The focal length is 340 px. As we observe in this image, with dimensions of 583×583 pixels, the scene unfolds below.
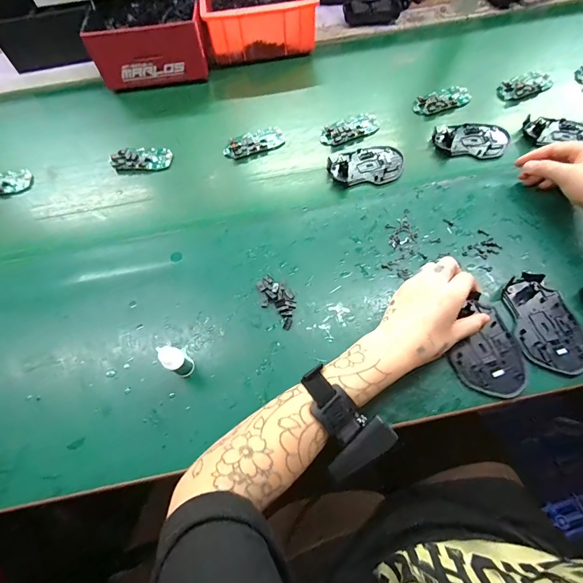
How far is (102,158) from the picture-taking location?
1.846 feet

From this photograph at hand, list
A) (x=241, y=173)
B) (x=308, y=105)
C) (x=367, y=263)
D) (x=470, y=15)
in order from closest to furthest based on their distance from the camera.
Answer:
(x=367, y=263)
(x=241, y=173)
(x=308, y=105)
(x=470, y=15)

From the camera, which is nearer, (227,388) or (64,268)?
(227,388)

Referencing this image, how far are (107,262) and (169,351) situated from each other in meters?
0.195

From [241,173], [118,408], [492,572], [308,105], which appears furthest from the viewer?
[308,105]

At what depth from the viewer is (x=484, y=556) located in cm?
29.4

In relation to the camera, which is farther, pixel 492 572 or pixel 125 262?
pixel 125 262

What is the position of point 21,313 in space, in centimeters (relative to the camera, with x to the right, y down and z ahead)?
(-33.9, 2.7, 42.6)

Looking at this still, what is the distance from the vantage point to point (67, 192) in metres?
0.526

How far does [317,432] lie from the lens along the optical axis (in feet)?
0.985

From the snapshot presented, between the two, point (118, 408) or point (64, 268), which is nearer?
point (118, 408)

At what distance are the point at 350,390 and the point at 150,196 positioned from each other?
410 mm

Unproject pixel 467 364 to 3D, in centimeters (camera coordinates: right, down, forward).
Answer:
(19.4, 8.0, 37.3)

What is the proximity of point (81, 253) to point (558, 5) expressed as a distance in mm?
1047

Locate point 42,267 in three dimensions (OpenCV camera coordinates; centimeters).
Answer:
(-33.5, -3.3, 45.8)

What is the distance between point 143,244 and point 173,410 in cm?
23.3

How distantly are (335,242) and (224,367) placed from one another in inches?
8.43

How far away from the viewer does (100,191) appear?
1.716 feet

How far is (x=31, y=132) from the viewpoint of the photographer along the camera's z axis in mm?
602

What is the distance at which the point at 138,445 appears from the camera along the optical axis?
0.356 metres

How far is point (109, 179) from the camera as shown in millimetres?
535

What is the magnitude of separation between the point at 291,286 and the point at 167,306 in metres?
0.157

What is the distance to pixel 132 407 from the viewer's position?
37.2cm
